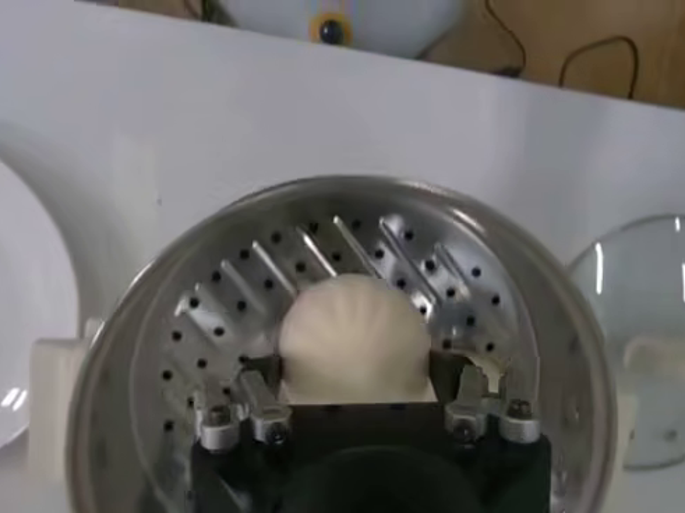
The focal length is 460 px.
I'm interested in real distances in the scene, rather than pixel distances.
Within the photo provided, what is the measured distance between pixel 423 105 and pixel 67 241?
14.07 inches

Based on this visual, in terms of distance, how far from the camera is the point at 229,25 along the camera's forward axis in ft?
3.088

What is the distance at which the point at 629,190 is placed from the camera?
480 mm

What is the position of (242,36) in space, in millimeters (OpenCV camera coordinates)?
(-90, -197, 414)

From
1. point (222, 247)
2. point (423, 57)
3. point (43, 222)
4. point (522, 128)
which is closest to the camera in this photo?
point (222, 247)

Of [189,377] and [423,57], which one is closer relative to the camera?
[189,377]

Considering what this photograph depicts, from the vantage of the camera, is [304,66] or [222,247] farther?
[304,66]

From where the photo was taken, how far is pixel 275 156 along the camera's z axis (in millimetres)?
434

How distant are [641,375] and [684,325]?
7.9 centimetres

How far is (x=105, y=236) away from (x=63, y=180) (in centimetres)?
6.0

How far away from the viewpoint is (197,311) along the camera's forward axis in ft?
0.981

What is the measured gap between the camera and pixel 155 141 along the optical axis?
0.419 meters

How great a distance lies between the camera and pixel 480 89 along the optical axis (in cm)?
44.7

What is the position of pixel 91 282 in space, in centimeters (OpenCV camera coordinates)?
(-23.7, 2.4, 43.2)

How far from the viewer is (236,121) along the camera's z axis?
1.394ft

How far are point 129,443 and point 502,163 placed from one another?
1.324 feet

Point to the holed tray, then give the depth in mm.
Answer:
[216, 319], 302 mm

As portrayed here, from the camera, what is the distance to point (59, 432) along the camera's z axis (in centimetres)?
25.0

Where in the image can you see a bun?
(355, 339)
